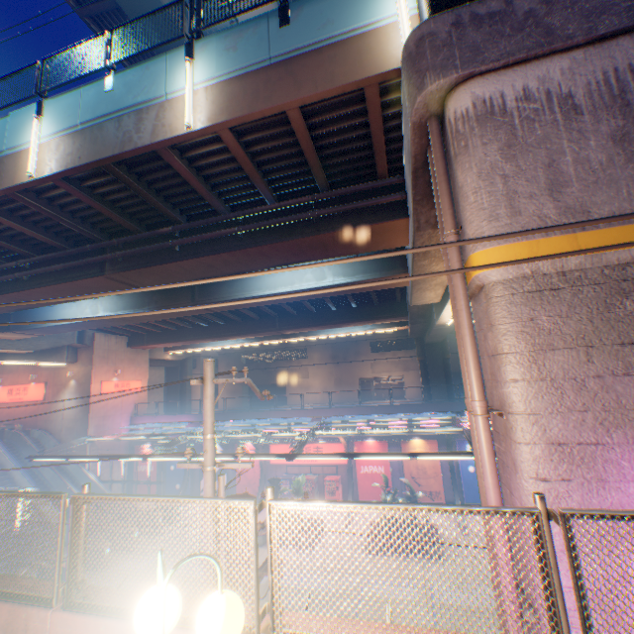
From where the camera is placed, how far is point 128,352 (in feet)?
105

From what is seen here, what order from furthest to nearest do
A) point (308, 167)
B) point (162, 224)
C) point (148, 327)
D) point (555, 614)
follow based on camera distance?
point (148, 327) → point (162, 224) → point (308, 167) → point (555, 614)

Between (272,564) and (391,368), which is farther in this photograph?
(391,368)

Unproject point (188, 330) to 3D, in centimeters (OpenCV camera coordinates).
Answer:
(-1225, 128, 3027)

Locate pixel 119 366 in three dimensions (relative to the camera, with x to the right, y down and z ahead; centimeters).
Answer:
(-1912, 474, 3067)

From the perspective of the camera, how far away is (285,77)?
698 cm

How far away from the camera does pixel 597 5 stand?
181 inches

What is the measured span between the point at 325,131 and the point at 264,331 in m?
21.6

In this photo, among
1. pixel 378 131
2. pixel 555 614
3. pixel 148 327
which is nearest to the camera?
pixel 555 614

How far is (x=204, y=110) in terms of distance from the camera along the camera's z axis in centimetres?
748

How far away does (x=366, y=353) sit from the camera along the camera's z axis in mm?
46594

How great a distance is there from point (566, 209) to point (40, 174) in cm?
1212

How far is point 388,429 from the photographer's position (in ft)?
48.6

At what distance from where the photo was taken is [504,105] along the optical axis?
481 cm

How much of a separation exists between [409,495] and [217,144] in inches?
772

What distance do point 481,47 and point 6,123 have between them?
505 inches

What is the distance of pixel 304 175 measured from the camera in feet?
31.3

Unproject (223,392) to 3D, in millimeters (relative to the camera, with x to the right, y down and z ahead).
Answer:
(-15292, 12379, 51781)

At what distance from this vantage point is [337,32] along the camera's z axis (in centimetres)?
677

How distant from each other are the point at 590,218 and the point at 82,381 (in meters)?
35.0

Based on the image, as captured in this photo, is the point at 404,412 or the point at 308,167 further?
the point at 404,412

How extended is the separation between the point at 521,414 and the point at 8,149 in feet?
46.5
